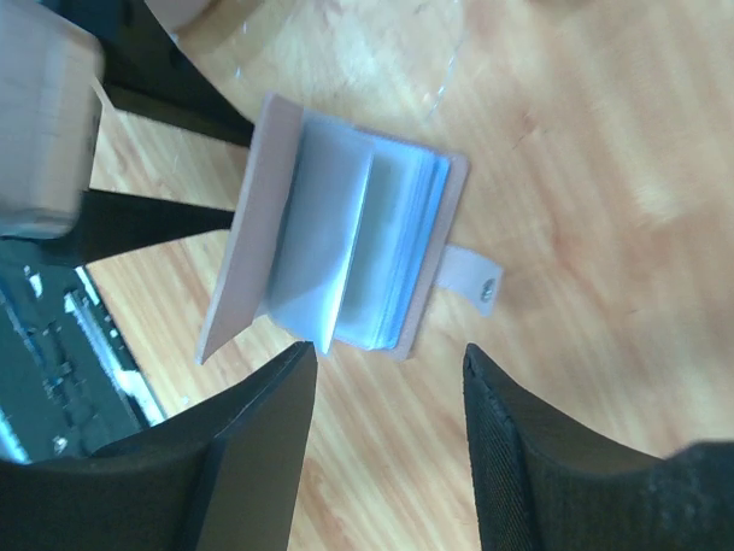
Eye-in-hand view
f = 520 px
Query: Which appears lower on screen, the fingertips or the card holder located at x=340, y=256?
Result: the fingertips
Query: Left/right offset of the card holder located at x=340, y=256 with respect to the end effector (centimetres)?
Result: 2.3 cm left
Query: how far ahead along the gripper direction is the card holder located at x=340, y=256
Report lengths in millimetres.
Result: 79 mm
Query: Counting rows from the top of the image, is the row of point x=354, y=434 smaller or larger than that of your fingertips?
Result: larger
